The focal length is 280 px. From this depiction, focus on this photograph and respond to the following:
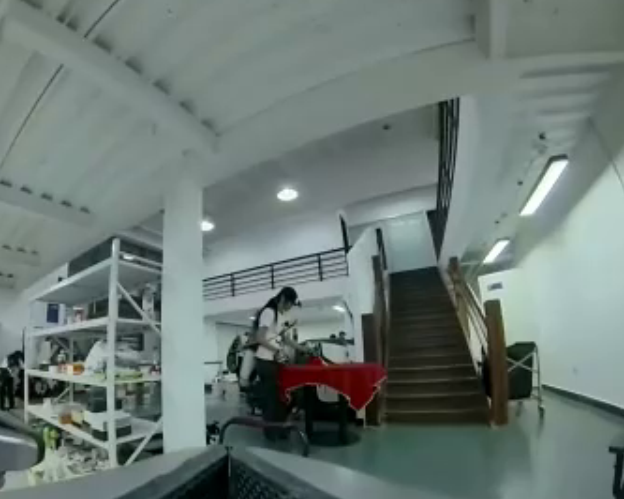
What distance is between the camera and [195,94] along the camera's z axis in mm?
1745

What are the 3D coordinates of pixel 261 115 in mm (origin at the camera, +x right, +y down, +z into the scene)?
(-332, -999, 2051)

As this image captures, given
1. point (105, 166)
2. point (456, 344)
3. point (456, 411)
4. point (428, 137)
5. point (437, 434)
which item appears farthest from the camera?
point (428, 137)

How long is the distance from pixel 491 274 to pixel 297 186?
477.3cm

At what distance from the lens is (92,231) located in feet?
8.812

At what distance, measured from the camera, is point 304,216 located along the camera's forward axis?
8.639 metres

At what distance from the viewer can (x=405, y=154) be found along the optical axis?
22.999ft

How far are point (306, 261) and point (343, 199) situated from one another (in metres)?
1.994

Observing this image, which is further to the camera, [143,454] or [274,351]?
[274,351]

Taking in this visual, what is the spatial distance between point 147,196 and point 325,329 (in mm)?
6738

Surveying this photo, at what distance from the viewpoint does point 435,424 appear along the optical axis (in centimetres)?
268.4

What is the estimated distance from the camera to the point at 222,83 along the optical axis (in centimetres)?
172.6

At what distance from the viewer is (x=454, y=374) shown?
3.334 metres

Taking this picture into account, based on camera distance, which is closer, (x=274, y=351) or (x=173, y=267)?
(x=173, y=267)

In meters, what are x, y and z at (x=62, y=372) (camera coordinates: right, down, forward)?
(-1.987, 0.937, 1.560)

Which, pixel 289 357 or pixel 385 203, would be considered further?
pixel 385 203

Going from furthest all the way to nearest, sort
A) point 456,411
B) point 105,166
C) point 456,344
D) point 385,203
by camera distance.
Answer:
1. point 385,203
2. point 456,344
3. point 456,411
4. point 105,166

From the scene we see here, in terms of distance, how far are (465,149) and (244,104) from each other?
2110 mm

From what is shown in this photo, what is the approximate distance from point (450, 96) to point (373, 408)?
2904 mm

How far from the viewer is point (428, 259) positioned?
8193 millimetres

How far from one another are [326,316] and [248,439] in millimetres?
5994

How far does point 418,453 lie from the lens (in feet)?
6.369

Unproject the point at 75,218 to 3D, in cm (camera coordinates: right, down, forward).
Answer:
(-256.5, -47.6, 249.2)
